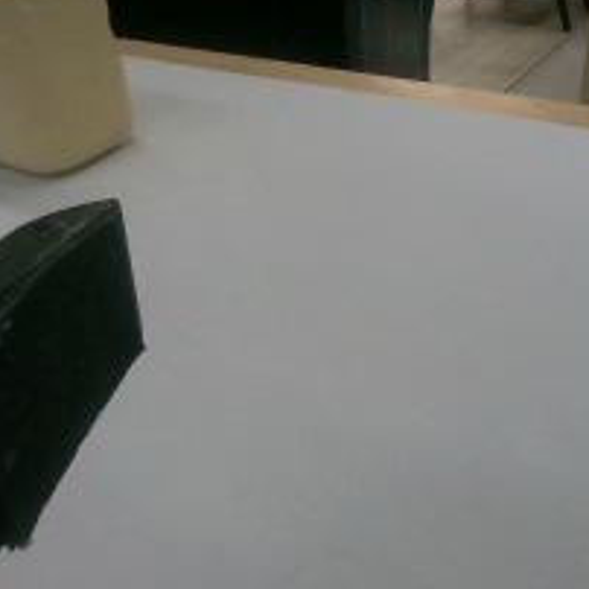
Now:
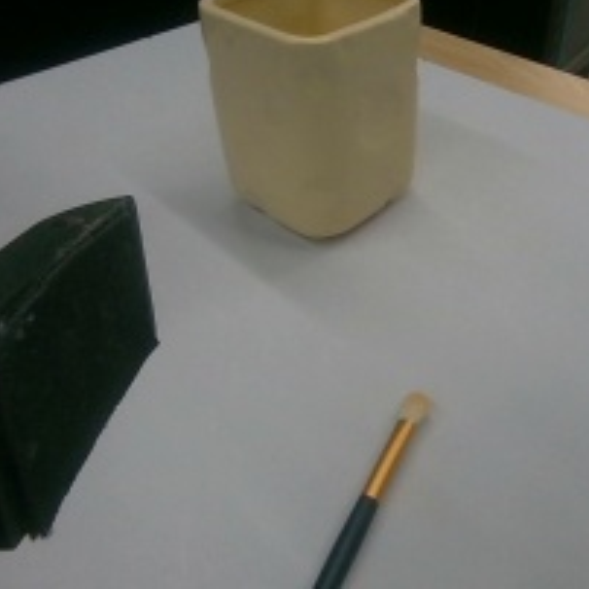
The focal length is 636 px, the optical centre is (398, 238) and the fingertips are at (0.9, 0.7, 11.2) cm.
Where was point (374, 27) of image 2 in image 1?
out of view
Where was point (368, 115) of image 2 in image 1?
[61, 56]
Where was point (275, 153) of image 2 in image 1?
out of view
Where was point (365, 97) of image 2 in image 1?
[58, 45]
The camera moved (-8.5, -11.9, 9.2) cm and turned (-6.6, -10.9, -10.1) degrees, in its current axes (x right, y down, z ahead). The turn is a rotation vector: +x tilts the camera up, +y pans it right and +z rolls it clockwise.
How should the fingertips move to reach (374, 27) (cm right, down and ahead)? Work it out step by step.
Same point in image 1: out of view, so can't triangulate
Depth by eye ~ 27.2 cm
Right of the camera = (x - centre x) * depth / focal length = (374 - 398) * 27.2 / 636 = -1.0 cm
Down from the camera = (y - centre y) * depth / focal length = (27 - 238) * 27.2 / 636 = -9.0 cm
From the fingertips = (right, down, depth) - fingertips = (-1.0, -9.0, 27.2) - (0.9, 0.7, 11.2) = (-1.9, -9.7, 16.0) cm
Between the fingers? no
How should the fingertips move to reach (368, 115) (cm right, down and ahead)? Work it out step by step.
Same point in image 1: (61, 56)
Lens distortion: small
With the camera's turn undone = (61, 56) rotated by (6.6, 10.9, 10.1) degrees = (233, -55)
Disparity in y = -55 - 115 = -170 px
Pixels from centre = -55 - 238 = -293 px
Depth = (focal length * move down - pixels from centre * move ahead) / disparity = (636 * (-11.9) - (-293) * 9.2) / (-170) = (-7568.4 - (-2695.6)) / (-170) = -4872.8 / (-170) = 28.7 cm
Right of the camera = (x - centre x) * depth / focal length = (368 - 398) * 28.7 / 636 = -1.4 cm
Down from the camera = (y - centre y) * depth / focal length = (115 - 238) * 28.7 / 636 = -5.6 cm
From the fingertips = (right, down, depth) - fingertips = (-1.4, -5.6, 28.7) - (0.9, 0.7, 11.2) = (-2.3, -6.3, 17.5) cm
Between the fingers? no
